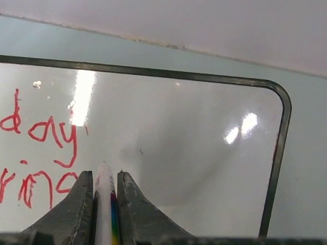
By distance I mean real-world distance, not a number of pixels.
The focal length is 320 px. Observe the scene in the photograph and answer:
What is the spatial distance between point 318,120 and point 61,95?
1.244ft

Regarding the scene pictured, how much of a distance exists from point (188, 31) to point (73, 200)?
50.7 cm

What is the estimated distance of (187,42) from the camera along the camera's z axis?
584mm

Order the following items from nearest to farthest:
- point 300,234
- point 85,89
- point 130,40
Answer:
point 85,89 < point 300,234 < point 130,40

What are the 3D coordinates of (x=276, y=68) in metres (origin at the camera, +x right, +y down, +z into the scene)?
(0.178, -0.087, 0.562)

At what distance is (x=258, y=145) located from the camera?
24.0 cm

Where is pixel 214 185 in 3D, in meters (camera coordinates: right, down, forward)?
(0.036, 0.047, 0.242)

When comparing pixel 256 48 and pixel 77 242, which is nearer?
pixel 77 242

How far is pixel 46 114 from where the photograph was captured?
233mm

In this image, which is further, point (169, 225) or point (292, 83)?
point (292, 83)

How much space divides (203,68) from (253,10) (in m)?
0.111

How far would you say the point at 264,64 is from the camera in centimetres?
56.8

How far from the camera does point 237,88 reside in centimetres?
23.7

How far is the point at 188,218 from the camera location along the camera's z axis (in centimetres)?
24.3

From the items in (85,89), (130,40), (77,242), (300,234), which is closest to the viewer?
(77,242)

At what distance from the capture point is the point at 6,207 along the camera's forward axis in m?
0.236

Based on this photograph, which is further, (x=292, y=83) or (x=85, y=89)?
(x=292, y=83)

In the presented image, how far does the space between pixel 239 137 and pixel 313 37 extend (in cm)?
36.8

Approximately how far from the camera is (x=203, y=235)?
9.63 inches

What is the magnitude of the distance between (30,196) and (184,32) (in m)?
0.420

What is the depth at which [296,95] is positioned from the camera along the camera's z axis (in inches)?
20.21

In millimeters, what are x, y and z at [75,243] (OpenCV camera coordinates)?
(-20, 27, 68)

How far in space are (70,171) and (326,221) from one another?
0.931 ft
